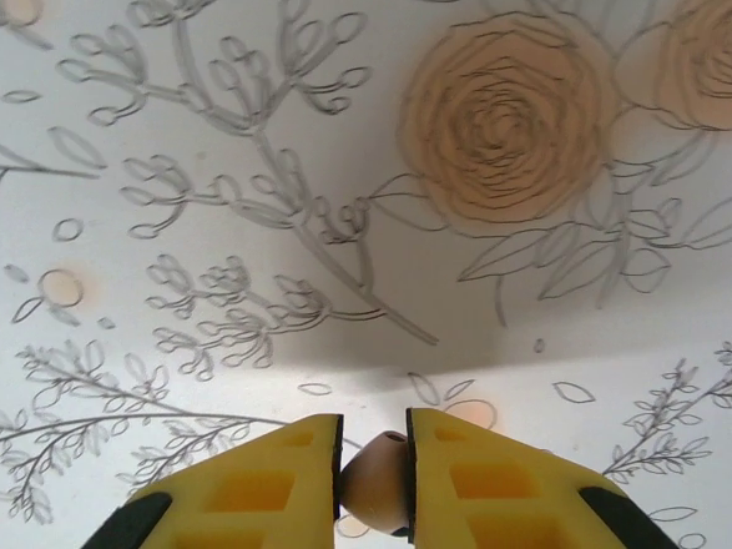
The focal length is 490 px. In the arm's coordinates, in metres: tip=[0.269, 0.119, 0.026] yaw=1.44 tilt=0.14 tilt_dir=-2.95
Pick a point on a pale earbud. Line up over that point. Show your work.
Pale earbud: at (370, 487)
Spot straight below the gripper: (372, 434)
Error right in the picture ≈ 0.000 m
Error up in the picture ≈ -0.006 m
Picture right, in the arm's axes = (cos(yaw), sin(yaw)) = (cos(1.44), sin(1.44)) = (0.130, 0.991)
Picture up, in the arm's axes = (-sin(yaw), cos(yaw)) = (-0.991, 0.130)
Move = error right · picture right + error up · picture up = 0.000 · (0.130, 0.991) + (-0.006) · (-0.991, 0.130) = (0.006, -0.001) m
Goal = tip + move = (0.269, 0.119) + (0.006, -0.001) = (0.275, 0.118) m
Distance to move = √(0.006² + (-0.001)²) = 0.006 m
Lined up to begin with (within 0.02 m)? 0.006 < 0.02, so yes
